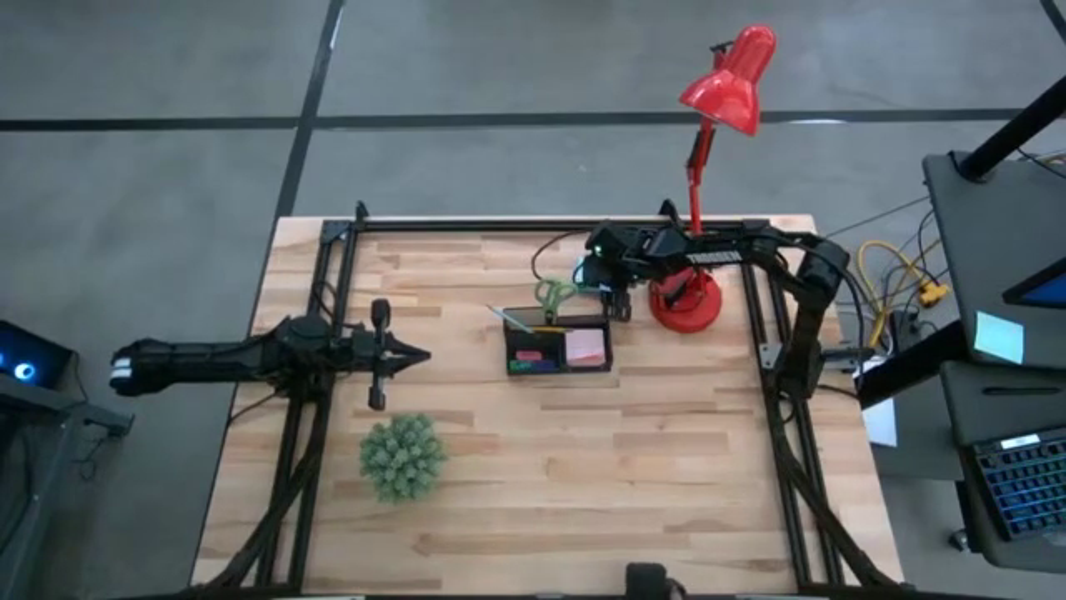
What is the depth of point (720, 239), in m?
0.788
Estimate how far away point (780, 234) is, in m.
0.736
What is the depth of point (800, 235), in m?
0.735
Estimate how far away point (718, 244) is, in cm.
78.3
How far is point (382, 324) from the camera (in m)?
0.910
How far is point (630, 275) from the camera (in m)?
0.956
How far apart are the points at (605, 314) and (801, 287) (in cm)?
39.0
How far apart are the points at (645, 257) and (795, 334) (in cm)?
26.4
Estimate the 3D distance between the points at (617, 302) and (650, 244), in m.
0.181
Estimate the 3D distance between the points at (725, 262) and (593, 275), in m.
0.277
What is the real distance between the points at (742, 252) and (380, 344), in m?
0.589
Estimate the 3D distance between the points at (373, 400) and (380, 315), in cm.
14.2
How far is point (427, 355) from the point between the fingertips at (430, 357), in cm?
0.9
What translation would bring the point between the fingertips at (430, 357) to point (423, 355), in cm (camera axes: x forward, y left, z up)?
-0.9, 1.0, 0.4
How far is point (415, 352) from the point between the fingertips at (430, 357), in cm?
2.8
